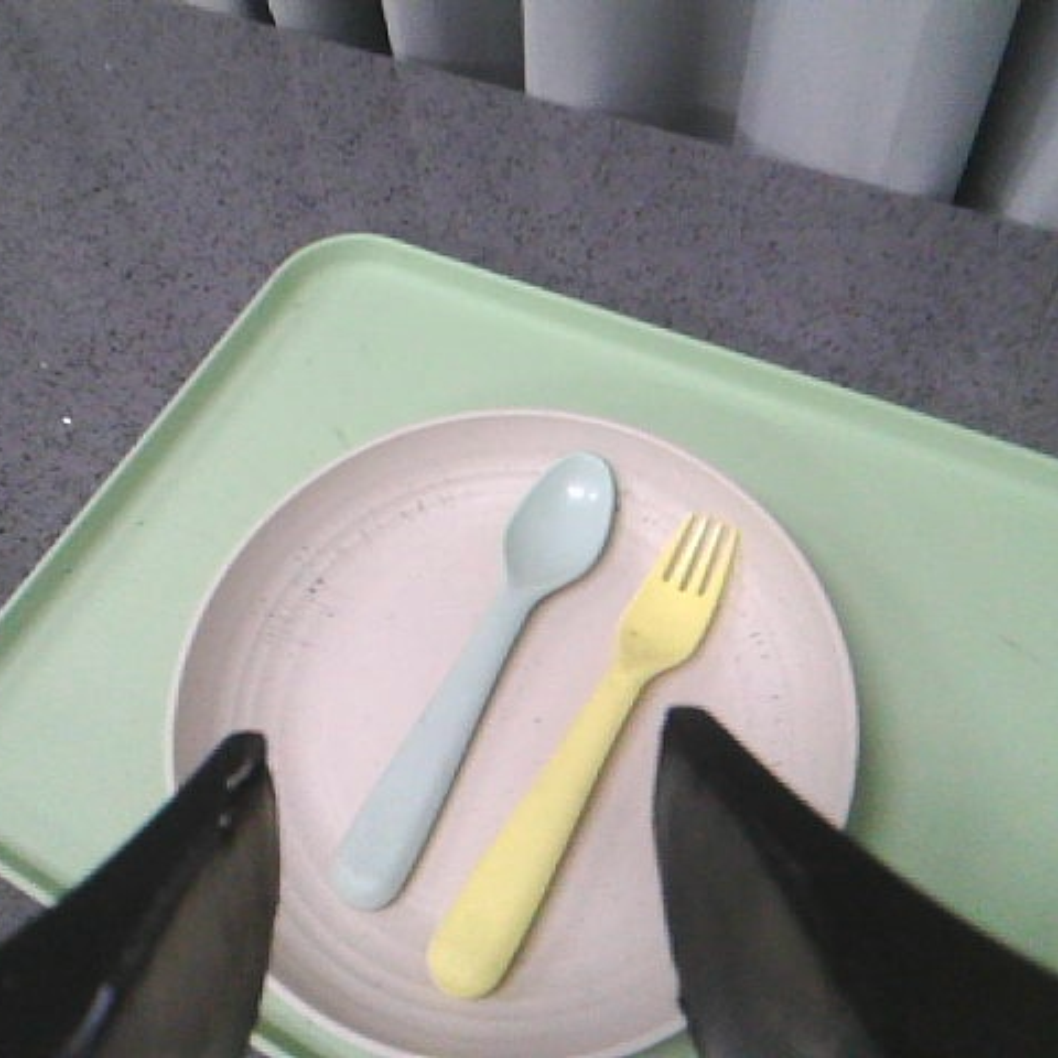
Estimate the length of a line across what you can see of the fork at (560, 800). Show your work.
Actual span ≈ 16.8 cm
Endpoints: (448, 995), (723, 520)
Span in pixels = sqrt((723 - 448)^2 + (995 - 520)^2) = 549 px
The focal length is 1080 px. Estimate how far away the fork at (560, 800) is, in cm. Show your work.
Distance from the camera = focal length * actual span / span in pixels = 1080 * 16.8 / 549 = 33.0 cm
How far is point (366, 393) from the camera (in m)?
0.412
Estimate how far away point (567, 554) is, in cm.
35.7
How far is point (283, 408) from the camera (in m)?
0.413
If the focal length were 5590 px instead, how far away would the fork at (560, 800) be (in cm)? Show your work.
Distance from the camera = focal length * actual span / span in pixels = 5590 * 16.8 / 549 = 171.1 cm
